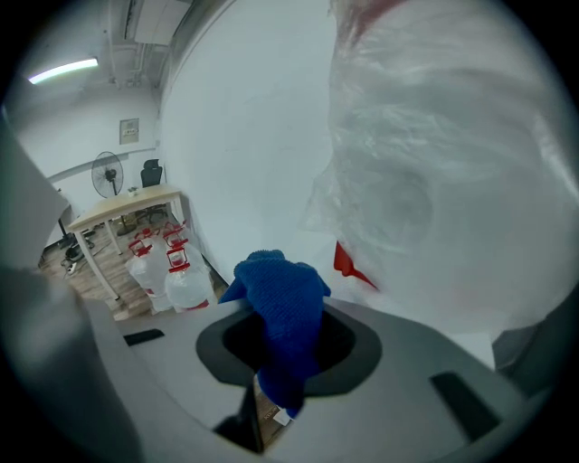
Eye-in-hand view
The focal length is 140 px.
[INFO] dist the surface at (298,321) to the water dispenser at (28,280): not found
